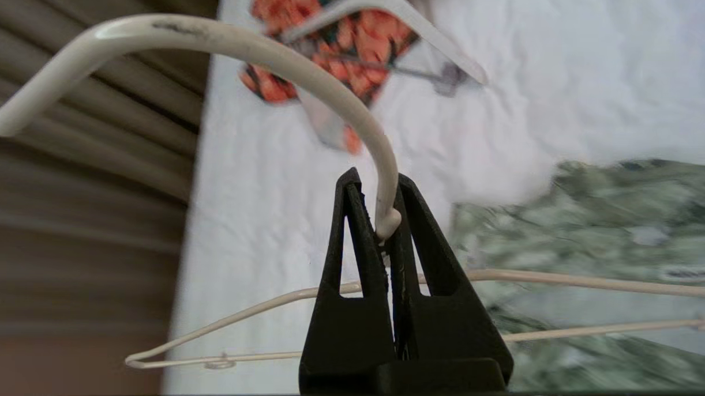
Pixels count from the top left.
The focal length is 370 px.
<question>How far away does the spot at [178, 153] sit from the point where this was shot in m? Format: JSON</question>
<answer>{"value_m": 1.533}</answer>
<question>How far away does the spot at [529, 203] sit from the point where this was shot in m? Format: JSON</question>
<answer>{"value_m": 0.467}</answer>
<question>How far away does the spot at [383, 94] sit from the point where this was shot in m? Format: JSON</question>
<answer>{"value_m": 0.665}</answer>
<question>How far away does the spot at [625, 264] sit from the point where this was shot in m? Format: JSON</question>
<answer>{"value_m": 0.384}</answer>
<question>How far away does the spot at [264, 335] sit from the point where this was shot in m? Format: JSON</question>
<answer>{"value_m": 0.646}</answer>
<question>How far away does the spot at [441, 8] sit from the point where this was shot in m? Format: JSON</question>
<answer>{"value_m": 0.646}</answer>
